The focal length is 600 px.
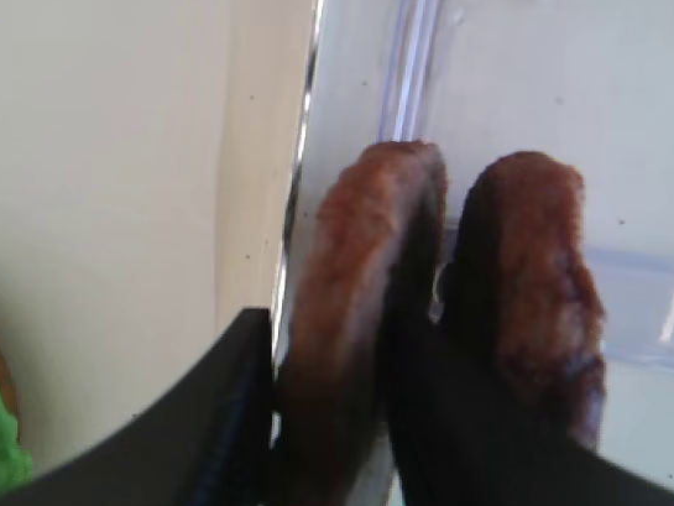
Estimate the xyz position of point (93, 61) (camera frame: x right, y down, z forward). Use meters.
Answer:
(-0.071, -0.056, 0.174)

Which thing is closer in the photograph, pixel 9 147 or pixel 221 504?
pixel 221 504

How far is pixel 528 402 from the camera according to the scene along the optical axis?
0.09 metres

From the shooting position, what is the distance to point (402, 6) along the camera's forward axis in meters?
0.16

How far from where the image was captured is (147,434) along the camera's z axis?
0.07 metres

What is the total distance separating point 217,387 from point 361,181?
0.142ft

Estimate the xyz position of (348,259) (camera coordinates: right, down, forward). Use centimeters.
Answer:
(0.2, 0.1, 9.9)

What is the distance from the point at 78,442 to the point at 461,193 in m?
0.15

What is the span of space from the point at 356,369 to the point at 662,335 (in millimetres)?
125

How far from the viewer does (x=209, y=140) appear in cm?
17.8

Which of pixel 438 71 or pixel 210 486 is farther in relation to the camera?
pixel 438 71

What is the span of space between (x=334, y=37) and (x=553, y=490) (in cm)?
13.6

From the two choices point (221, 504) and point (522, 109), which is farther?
point (522, 109)

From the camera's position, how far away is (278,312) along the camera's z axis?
0.19 m

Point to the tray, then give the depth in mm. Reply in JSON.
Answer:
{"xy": [527, 58], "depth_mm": 164}

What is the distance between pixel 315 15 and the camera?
166 mm

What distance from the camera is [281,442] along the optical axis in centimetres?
10.3

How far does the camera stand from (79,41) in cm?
17.3
